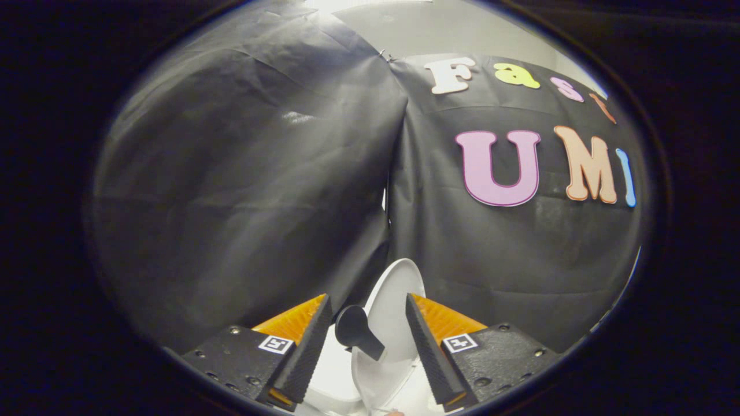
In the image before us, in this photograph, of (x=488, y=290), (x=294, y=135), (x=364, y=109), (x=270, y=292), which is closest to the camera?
(x=270, y=292)

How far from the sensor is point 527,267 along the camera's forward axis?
1.273 feet

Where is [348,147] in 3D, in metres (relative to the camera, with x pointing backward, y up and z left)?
(-0.443, 0.189, 0.069)

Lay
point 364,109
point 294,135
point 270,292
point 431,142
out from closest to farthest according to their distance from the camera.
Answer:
point 270,292 → point 294,135 → point 364,109 → point 431,142

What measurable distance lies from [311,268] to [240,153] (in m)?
0.298

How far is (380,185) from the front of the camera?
55.4 centimetres

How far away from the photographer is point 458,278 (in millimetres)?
484

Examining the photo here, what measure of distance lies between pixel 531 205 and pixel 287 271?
66.8 centimetres

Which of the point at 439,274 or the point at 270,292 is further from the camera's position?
the point at 439,274

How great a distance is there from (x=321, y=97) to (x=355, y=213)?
388mm

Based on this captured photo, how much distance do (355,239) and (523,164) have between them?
590mm

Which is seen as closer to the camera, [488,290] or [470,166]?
[488,290]

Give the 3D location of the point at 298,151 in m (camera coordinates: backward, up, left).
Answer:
(-0.344, 0.143, 0.159)

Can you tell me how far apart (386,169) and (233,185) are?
441 millimetres

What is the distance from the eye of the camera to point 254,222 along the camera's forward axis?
268mm

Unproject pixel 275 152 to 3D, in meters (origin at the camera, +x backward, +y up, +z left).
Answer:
(-0.308, 0.133, 0.195)

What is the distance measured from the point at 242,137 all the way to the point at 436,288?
66.7 cm

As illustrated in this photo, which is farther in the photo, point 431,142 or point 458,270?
point 431,142

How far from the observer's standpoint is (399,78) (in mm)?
748

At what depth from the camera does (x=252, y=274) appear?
0.250m

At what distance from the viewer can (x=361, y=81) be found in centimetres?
54.7

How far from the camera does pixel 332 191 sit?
40.1 cm

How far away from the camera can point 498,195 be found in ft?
1.570
